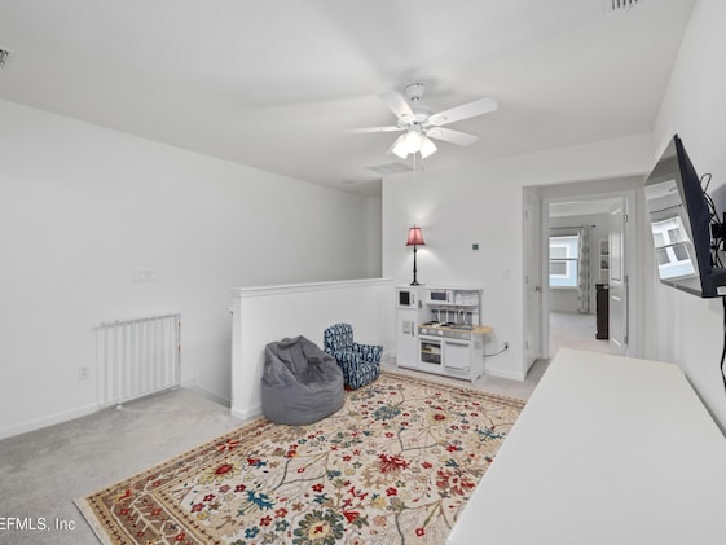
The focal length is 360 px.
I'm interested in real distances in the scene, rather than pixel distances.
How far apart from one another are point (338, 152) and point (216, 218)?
5.19ft

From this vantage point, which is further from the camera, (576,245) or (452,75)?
(576,245)

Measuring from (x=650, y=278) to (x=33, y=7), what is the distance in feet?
17.5

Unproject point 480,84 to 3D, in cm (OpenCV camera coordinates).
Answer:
(78, -125, 240)

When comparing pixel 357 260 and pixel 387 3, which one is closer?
pixel 387 3

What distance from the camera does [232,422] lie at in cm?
285

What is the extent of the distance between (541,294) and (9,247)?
5.56m

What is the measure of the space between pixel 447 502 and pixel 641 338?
3.32 metres

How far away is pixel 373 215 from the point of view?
6.46 meters

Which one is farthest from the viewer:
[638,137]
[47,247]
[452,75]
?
[638,137]

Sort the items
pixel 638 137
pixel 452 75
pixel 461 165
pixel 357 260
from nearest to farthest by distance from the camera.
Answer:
pixel 452 75
pixel 638 137
pixel 461 165
pixel 357 260

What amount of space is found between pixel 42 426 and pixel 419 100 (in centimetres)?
379

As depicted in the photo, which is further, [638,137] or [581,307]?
[581,307]

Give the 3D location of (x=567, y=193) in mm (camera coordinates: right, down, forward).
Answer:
(2524, -980, 4523)

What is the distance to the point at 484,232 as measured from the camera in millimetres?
4195

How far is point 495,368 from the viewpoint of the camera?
4.18 metres

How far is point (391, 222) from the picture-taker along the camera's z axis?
4.87 meters

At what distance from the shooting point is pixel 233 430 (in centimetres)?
271

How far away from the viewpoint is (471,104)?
215cm

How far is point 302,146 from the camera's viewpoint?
143 inches

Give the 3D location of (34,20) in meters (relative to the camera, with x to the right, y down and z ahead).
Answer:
(-1.66, -1.27, 1.71)

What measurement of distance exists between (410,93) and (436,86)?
18 cm

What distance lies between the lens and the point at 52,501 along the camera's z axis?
1.86 meters
